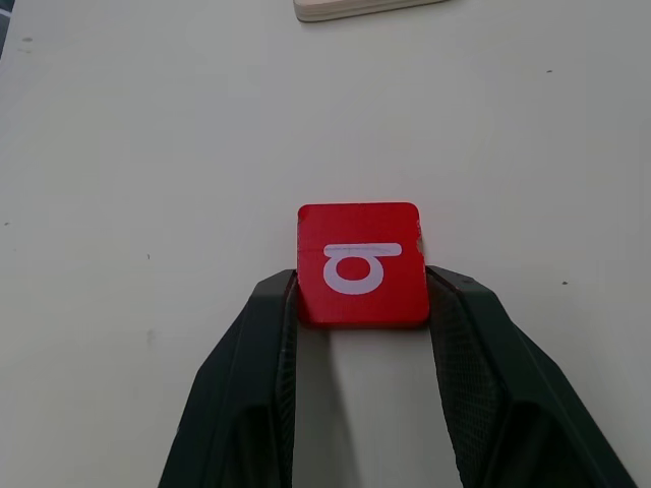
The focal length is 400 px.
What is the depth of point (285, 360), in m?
0.068
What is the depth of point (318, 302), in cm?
9.4
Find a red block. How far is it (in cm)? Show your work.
Pixel: (362, 279)
Edges: (298, 267), (424, 264)
Size in pixels = sqrt((424 - 298)^2 + (267 - 264)^2) = 126 px
Actual size ≈ 3.0 cm
Distance = focal length * actual size / size in pixels = 400 * 3.0 / 126 = 9.5 cm
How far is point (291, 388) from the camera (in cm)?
7.5
